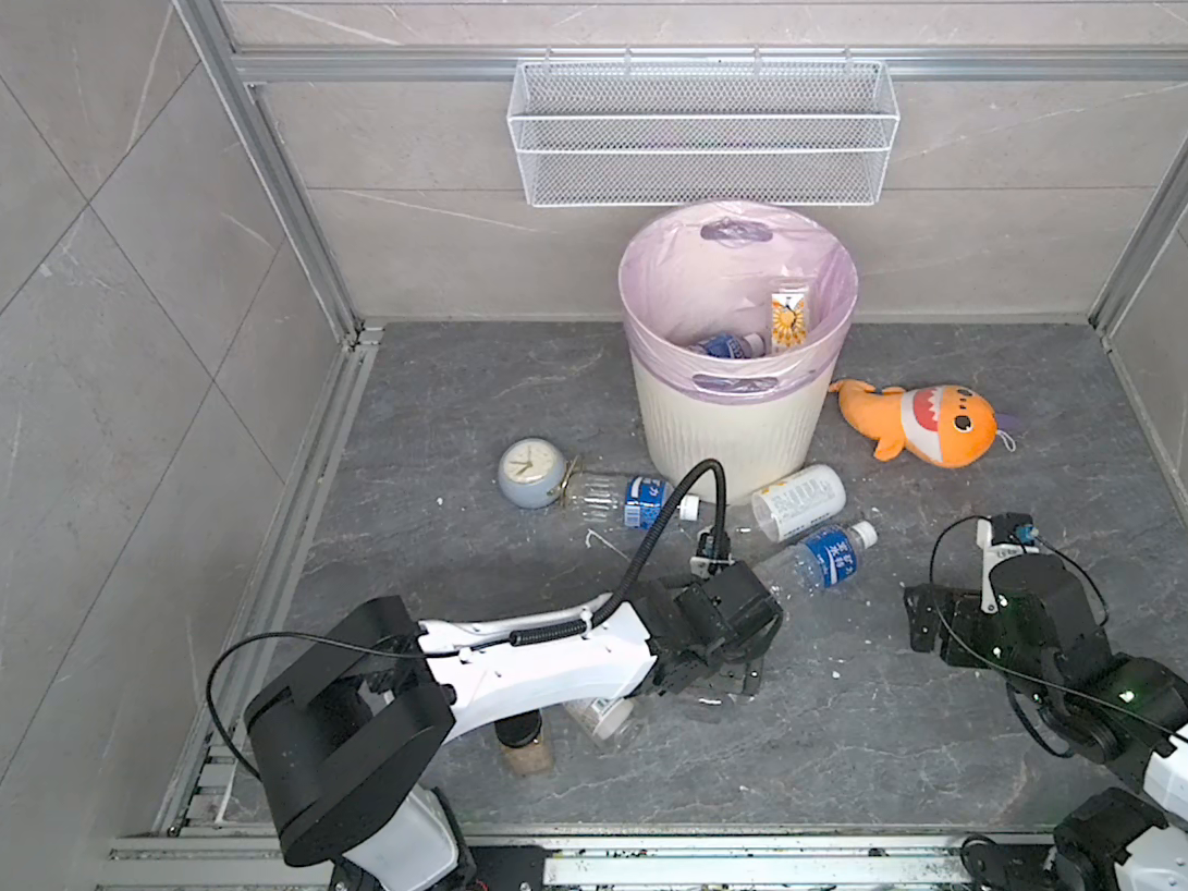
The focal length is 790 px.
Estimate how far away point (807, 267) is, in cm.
95.7
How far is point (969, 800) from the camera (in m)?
0.81
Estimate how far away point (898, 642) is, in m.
0.91
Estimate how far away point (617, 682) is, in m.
0.58
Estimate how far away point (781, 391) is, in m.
0.83
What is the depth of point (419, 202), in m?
1.09
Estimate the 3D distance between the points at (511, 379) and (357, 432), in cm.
22.2
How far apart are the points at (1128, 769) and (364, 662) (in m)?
0.53
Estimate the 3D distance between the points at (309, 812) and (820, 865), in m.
0.53
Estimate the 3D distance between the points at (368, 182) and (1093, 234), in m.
1.02
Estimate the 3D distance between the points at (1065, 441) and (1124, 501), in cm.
10.7
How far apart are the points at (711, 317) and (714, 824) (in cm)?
59.3
